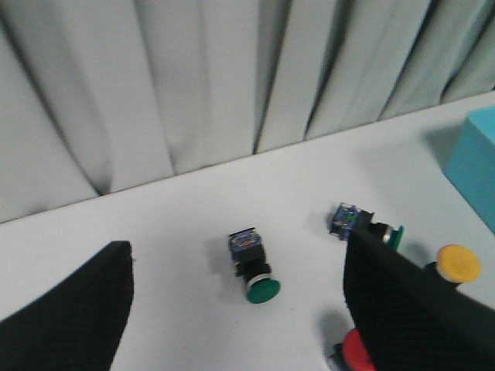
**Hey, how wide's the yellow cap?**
around 0.039 m

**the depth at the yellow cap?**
around 0.361 m

